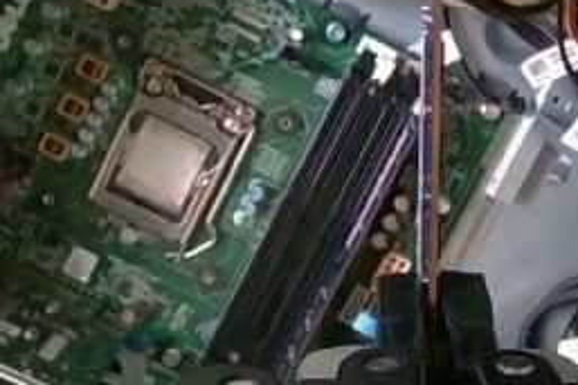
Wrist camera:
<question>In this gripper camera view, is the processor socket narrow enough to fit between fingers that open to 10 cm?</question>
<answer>Yes</answer>
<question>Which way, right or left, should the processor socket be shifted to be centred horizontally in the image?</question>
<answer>Right</answer>
